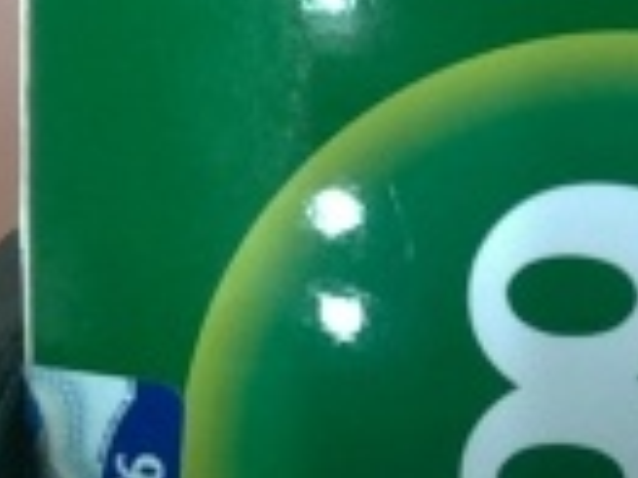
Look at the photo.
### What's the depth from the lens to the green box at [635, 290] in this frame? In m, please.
0.067

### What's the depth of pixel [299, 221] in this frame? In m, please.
0.069

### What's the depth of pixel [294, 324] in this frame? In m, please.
0.071

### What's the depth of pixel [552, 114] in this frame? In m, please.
0.066

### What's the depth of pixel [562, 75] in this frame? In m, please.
0.065

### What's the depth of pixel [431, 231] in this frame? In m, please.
0.068

